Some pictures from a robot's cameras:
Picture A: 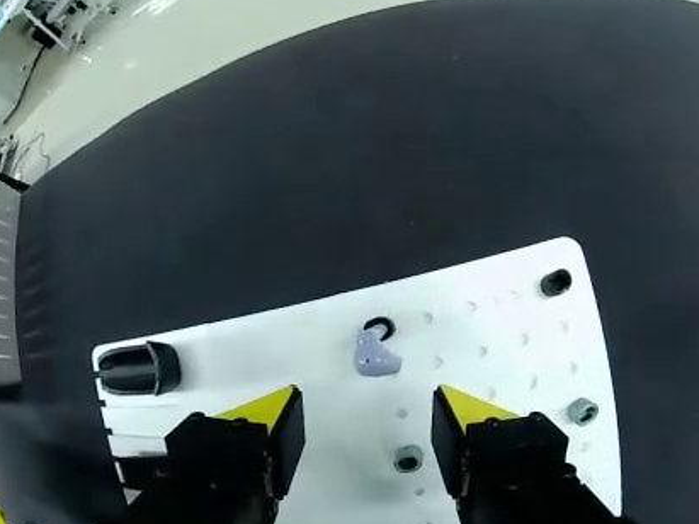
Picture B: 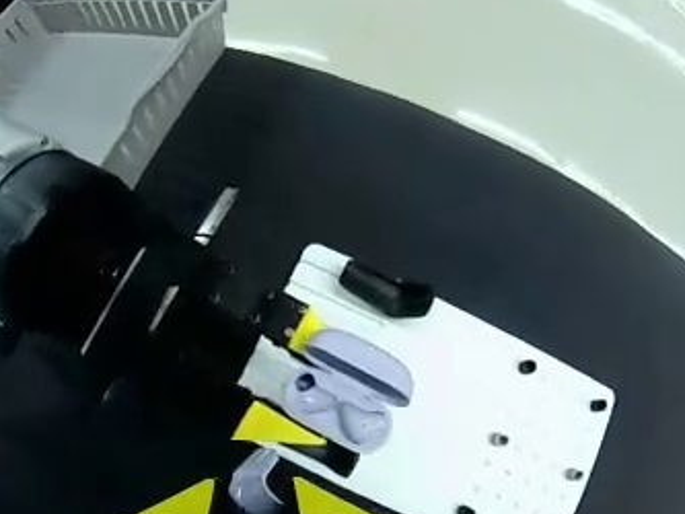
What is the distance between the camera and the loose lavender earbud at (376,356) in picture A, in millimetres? 127mm
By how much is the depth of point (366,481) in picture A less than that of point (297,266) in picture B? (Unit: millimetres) 193mm
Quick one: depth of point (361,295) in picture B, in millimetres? 309mm
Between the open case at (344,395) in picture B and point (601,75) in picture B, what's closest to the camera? the open case at (344,395) in picture B
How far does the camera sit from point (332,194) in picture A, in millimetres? 181mm
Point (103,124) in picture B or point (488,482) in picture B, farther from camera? point (103,124) in picture B
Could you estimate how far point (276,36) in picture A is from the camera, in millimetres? 223mm
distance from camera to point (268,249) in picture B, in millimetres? 344mm
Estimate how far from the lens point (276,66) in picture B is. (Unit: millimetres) 422mm
